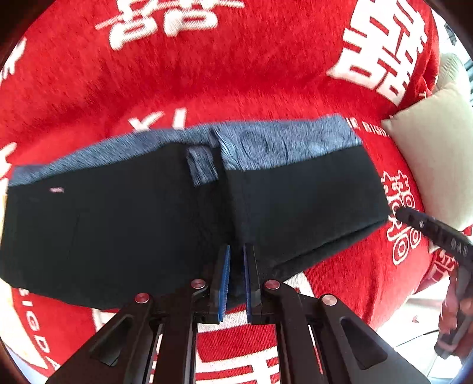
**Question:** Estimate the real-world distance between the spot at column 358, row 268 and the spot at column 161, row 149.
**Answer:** around 28.6cm

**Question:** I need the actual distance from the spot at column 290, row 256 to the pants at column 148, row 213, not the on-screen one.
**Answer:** around 13.8cm

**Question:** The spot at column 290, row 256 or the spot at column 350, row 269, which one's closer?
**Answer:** the spot at column 290, row 256

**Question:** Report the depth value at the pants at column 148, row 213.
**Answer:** around 16.3cm

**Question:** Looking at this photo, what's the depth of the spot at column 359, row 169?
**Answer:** around 18.7cm

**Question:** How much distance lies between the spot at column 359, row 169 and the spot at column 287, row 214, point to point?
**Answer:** around 12.1cm

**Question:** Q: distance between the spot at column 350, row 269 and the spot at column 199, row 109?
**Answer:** around 30.5cm

